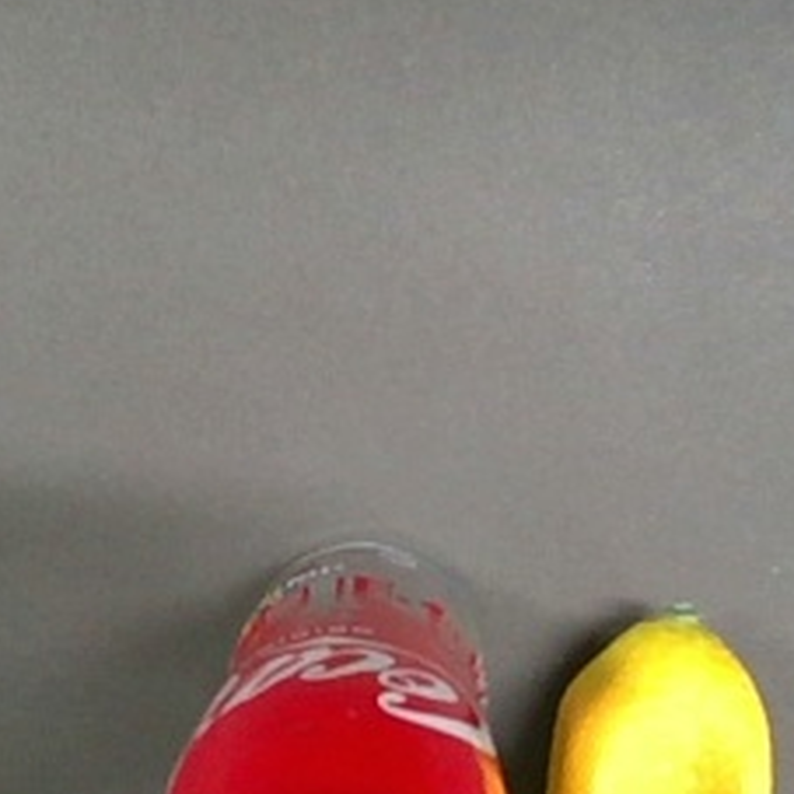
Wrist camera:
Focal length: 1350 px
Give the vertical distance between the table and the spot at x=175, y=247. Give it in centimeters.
0.0 cm
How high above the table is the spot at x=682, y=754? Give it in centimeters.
4.3 cm
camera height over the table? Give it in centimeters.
28.2 cm
